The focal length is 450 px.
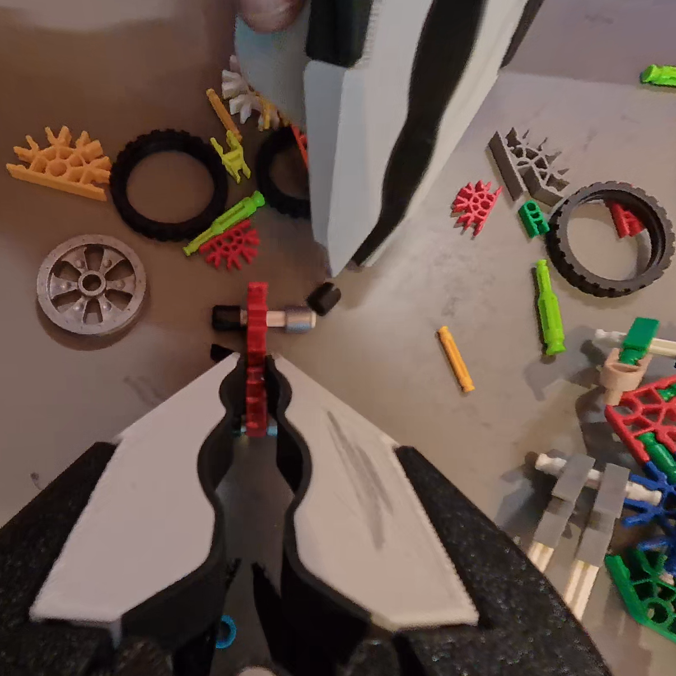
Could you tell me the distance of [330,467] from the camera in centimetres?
8.8

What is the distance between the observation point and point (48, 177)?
163 mm

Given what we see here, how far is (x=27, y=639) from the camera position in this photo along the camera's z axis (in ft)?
0.16

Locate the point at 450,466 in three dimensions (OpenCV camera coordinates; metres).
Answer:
(0.039, 0.047, 0.165)

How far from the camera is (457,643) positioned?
0.194 feet

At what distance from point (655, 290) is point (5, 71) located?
0.902 feet

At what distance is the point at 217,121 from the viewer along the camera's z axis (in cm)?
19.5

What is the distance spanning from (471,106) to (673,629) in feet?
0.58

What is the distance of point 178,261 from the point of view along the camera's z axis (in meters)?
0.17

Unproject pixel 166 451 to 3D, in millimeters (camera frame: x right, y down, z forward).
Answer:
(-36, 23, 86)

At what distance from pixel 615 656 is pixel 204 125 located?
0.804ft

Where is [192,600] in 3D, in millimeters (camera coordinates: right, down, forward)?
(-22, 40, 60)

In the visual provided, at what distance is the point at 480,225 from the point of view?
198 mm

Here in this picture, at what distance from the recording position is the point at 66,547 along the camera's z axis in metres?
0.06

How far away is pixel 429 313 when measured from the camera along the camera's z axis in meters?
0.18
